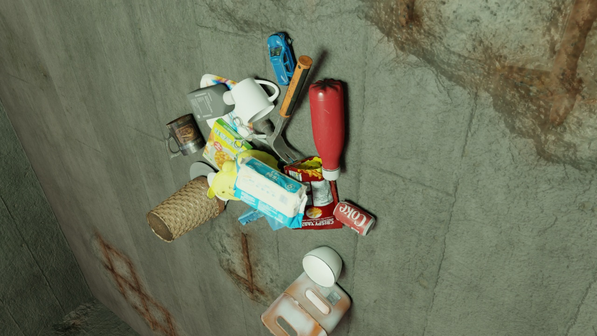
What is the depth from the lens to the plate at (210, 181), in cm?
136.2
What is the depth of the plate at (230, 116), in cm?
120.1
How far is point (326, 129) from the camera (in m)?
0.93
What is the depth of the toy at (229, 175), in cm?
120.0
